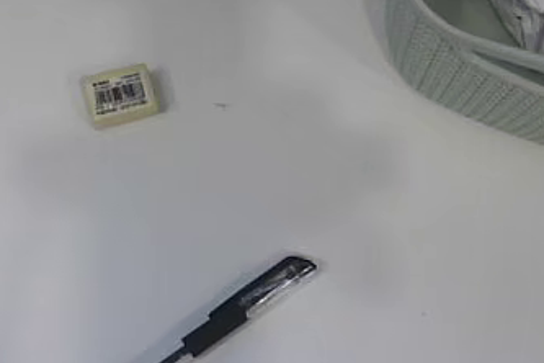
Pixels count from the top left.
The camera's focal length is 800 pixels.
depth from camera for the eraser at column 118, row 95 37.2 centimetres from the camera.
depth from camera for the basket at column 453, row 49 30.2 centimetres from the camera.
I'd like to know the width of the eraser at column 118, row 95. 3.1 centimetres wide.
